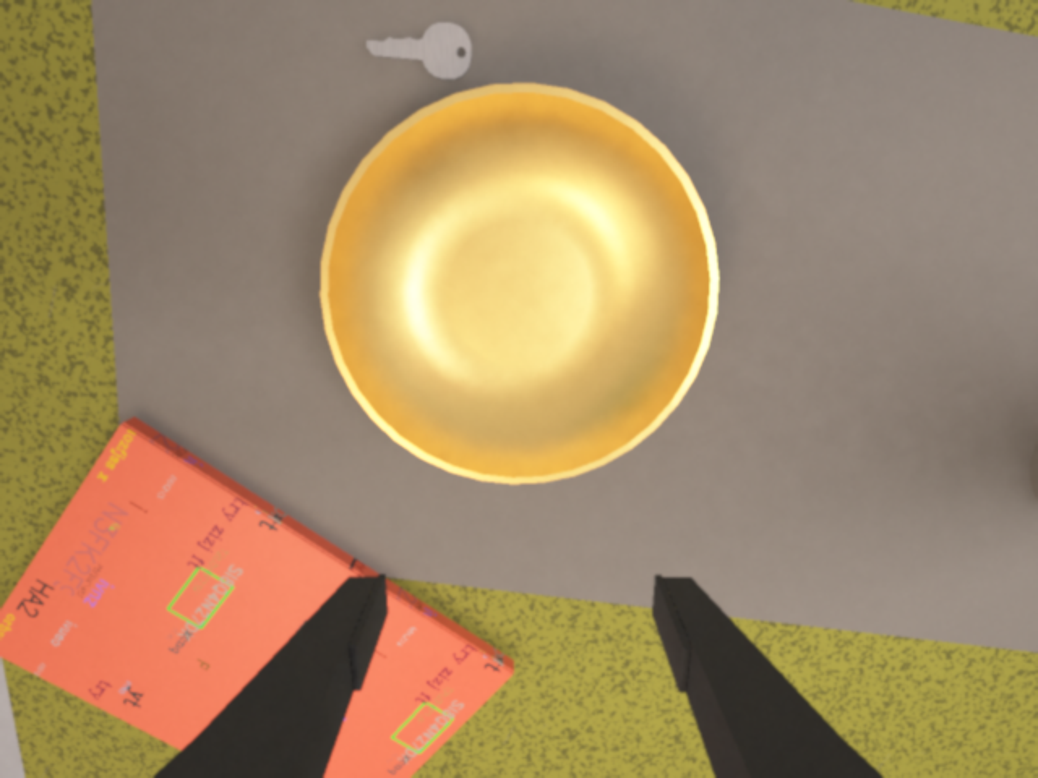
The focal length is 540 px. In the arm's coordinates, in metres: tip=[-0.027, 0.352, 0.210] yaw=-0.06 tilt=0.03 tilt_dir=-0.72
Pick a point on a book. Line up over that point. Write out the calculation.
Book: at (214, 603)
Going straight down, the gripper lands at: (513, 386)
Gap right in the picture: about -0.165 m
Gap up in the picture: about -0.122 m
Picture right, in the arm's axes = (cos(yaw), sin(yaw)) = (cos(-0.06), sin(-0.06)) = (0.998, -0.060)
Picture up, in the arm's axes = (-sin(yaw), cos(yaw)) = (0.060, 0.998)
Move = gap right * picture right + gap up * picture up = -0.165 * (0.998, -0.060) + (-0.122) * (0.060, 0.998) = (-0.172, -0.112) m
New position = tip + move = (-0.027, 0.352) + (-0.172, -0.112) = (-0.199, 0.240) m
Distance to move = sqrt((-0.172)^2 + (-0.112)^2) = 0.205 m
Already lined up (within 0.02 m)? 0.205 >= 0.02, so no
